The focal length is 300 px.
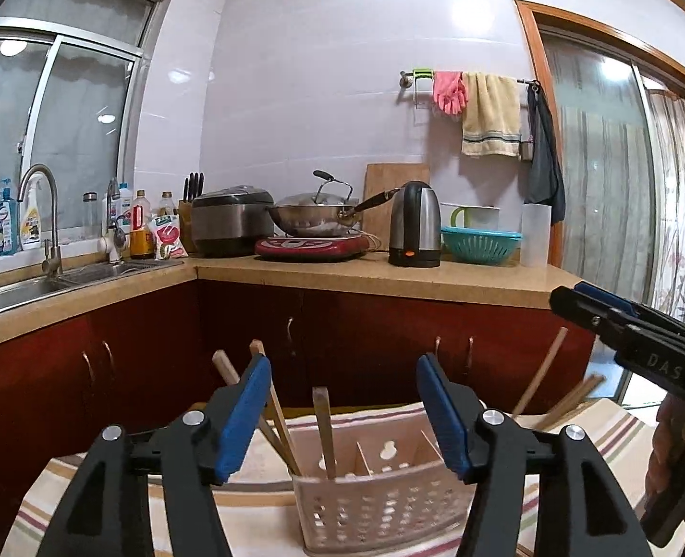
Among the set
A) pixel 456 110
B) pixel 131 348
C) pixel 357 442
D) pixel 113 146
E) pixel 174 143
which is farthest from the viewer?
pixel 174 143

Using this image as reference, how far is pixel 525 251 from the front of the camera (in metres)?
0.865

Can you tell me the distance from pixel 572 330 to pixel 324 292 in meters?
0.597

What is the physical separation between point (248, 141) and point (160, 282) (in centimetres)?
94.8

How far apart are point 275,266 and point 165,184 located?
93.1 cm

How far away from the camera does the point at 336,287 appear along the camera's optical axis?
0.666m

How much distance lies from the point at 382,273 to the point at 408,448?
0.480 m

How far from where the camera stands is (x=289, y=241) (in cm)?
86.2

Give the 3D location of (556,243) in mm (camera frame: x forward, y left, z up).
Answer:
(934, -837, 143)

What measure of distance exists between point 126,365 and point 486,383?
86.7cm

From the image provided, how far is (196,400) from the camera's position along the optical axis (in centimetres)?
80.2

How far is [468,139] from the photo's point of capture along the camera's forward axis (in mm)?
956

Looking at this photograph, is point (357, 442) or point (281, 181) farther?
point (281, 181)

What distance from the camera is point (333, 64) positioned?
1.118m

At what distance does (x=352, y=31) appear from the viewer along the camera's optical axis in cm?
105.2

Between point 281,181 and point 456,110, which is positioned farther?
point 281,181

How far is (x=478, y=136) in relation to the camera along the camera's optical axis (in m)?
0.931

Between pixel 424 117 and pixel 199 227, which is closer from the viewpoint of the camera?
pixel 199 227

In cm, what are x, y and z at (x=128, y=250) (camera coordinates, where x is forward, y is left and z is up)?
(95.4, 85.1, 11.8)

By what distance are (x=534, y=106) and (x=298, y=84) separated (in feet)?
3.447

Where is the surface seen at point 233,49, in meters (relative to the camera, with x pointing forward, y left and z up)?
(1.260, 0.637, 1.336)

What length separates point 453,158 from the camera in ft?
3.439

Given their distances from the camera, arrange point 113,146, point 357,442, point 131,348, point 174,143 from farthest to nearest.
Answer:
point 174,143 > point 113,146 > point 131,348 > point 357,442
